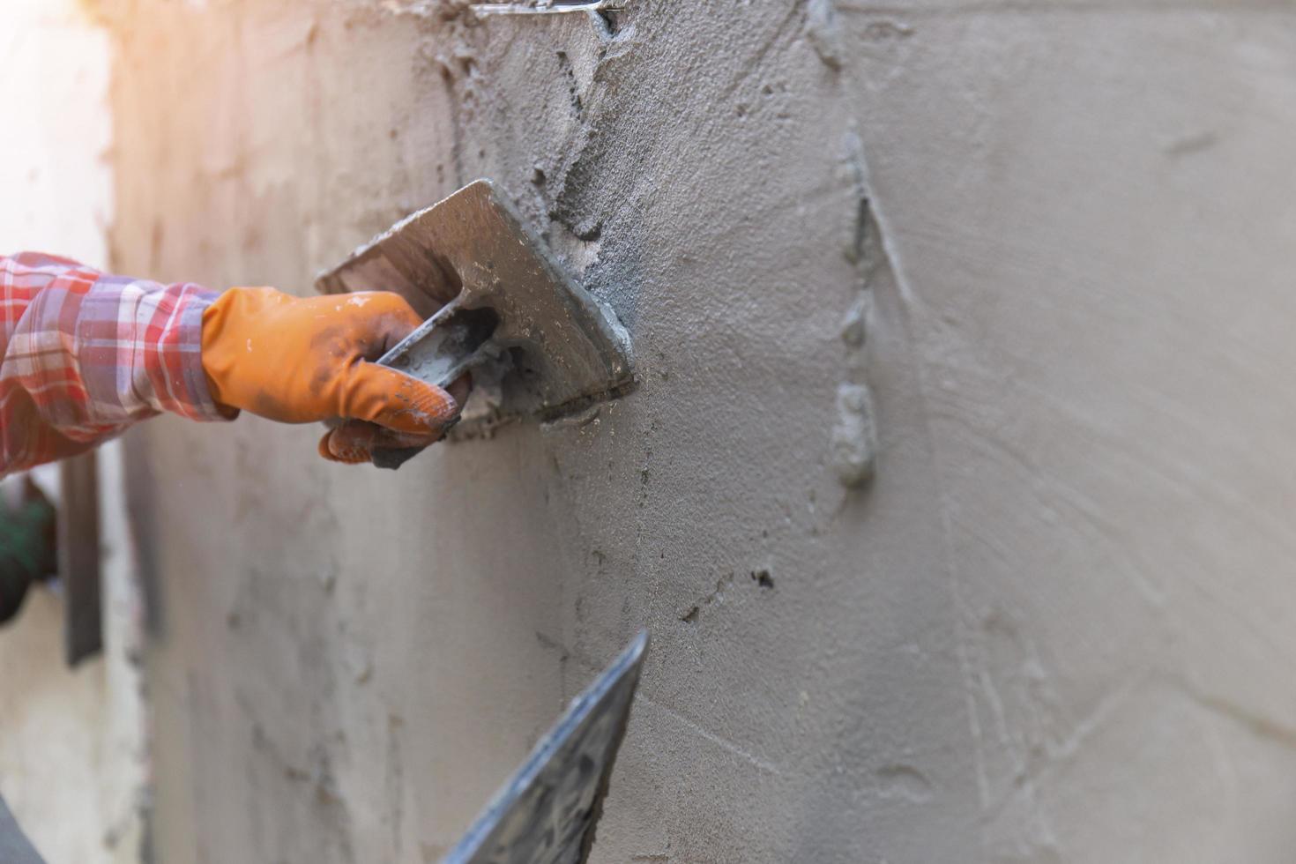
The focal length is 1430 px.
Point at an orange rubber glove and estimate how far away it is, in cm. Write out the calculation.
Location: (324, 368)
Edge pixels: (203, 322), (457, 414)
Size in the image = √((457 - 203)² + (414 - 322)²) = 270 px
Real size ≈ 17.4 cm
Distance = focal length × real size / size in the image = 1430 × 17.4 / 270 = 92.2 cm
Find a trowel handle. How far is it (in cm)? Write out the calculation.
Location: (438, 358)
Edge pixels: (374, 463), (472, 309)
Size in the image = √((472 - 374)² + (463 - 309)²) = 183 px
Real size ≈ 12.1 cm
Distance = focal length × real size / size in the image = 1430 × 12.1 / 183 = 94.6 cm
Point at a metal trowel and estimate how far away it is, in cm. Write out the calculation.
Location: (488, 315)
Edge pixels: (380, 234), (611, 398)
Size in the image = √((611 - 380)² + (398 - 234)²) = 283 px
Real size ≈ 18.5 cm
Distance = focal length × real size / size in the image = 1430 × 18.5 / 283 = 93.5 cm
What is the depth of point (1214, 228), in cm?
62.3
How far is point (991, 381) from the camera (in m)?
0.69
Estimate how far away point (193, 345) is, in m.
0.94
